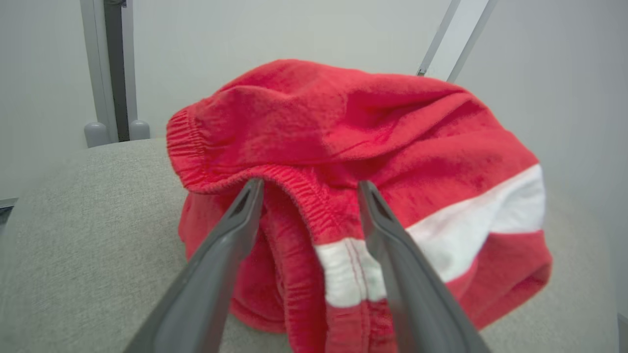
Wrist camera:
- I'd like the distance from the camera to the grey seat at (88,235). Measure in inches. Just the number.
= 7.1
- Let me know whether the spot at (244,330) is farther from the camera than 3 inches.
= Yep
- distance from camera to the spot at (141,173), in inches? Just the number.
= 9.8
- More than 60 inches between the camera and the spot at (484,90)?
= Nope
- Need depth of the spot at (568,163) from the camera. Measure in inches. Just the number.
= 26.6
